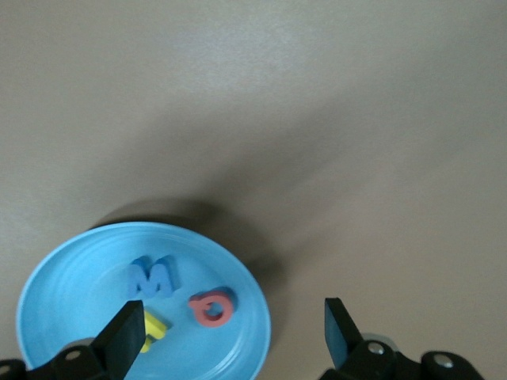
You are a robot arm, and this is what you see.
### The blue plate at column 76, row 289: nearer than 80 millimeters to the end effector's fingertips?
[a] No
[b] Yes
[a]

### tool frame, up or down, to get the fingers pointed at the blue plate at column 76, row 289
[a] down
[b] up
[a]

